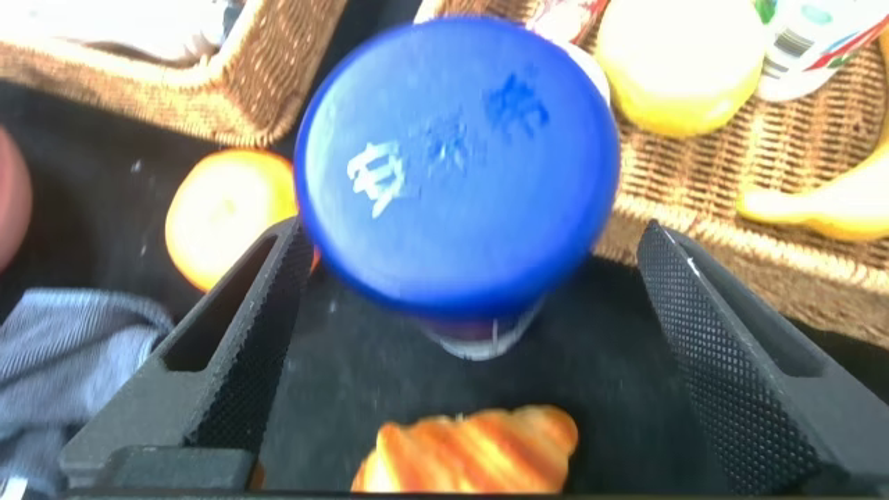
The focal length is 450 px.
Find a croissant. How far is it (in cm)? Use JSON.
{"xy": [472, 452], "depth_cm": 18.8}
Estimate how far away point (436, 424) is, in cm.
20.2
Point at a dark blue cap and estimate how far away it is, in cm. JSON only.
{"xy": [459, 159], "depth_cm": 8.8}
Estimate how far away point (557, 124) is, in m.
0.087
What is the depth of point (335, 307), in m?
0.240
